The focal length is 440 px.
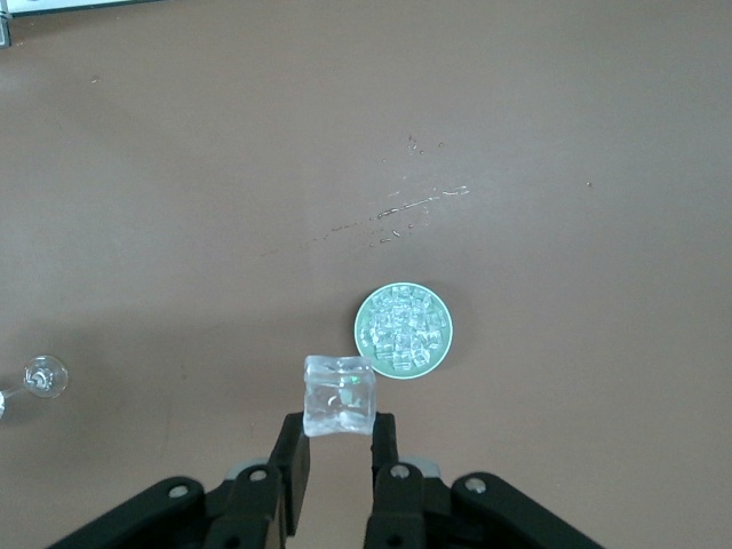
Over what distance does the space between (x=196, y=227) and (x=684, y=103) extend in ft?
2.36

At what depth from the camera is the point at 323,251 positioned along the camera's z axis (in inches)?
25.64

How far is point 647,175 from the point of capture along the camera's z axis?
626 mm

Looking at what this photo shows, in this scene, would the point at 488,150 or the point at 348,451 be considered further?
the point at 348,451

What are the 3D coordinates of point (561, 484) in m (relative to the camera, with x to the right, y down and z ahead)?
(0.294, 0.318, 0.671)

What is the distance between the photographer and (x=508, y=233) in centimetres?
64.0

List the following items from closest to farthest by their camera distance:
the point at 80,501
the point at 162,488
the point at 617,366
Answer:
the point at 162,488 < the point at 617,366 < the point at 80,501

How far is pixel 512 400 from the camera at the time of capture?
662 mm

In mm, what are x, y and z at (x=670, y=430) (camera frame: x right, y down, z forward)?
(454, 232, 658)

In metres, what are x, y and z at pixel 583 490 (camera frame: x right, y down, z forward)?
(0.329, 0.327, 0.671)

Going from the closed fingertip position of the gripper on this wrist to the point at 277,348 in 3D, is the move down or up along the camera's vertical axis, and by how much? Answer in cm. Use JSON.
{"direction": "down", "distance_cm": 4.8}

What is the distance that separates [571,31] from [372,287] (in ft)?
1.49

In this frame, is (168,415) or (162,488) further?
(168,415)

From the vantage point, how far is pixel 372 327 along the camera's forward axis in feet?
2.03

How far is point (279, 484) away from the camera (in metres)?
0.11

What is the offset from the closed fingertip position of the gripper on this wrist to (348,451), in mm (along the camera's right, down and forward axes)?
(-20, 208, 513)

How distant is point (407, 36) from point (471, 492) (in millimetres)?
646

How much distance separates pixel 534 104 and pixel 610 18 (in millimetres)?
153

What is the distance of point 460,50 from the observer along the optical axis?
619mm

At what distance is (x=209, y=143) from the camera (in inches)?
25.26

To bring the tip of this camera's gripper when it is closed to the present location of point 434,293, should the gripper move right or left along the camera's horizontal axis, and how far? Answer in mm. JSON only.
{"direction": "right", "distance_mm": 107}

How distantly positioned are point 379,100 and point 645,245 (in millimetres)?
437

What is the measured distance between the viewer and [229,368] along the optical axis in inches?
26.42

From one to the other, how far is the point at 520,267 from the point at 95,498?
753mm

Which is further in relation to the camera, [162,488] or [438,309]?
[438,309]

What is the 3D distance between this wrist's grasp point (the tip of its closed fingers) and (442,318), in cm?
46.1

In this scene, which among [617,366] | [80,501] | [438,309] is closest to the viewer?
[438,309]
